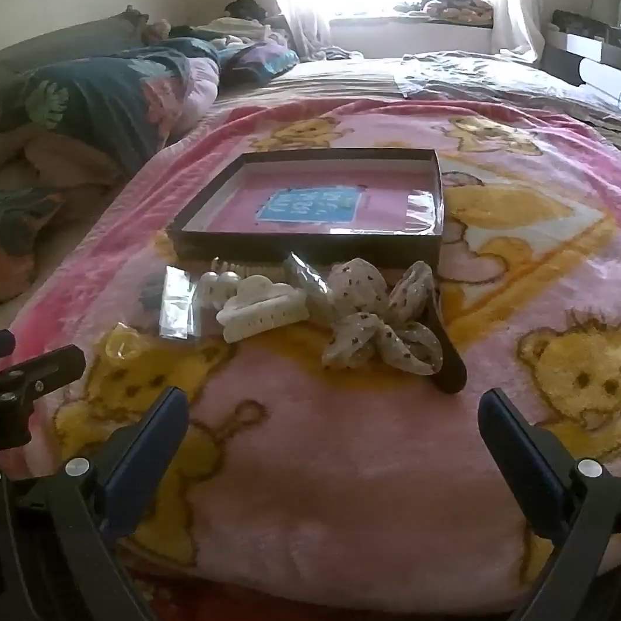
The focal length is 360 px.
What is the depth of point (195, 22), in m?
2.132
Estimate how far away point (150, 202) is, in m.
0.540
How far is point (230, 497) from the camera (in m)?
0.200
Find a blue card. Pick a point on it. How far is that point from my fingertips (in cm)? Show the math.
Where the fingertips would meet: at (335, 391), depth ≈ 12.9 cm
Blue card: at (331, 204), depth ≈ 43.6 cm
Forward = object depth - fingertip depth = 43.6 - 12.9 = 30.7 cm
Right of the fingertips ≈ -0.3 cm
Down from the fingertips ≈ -14.5 cm
Total distance = √(forward² + right² + down²) = √(30.7² + (-0.3)² + (-14.5)²) = 34.0 cm
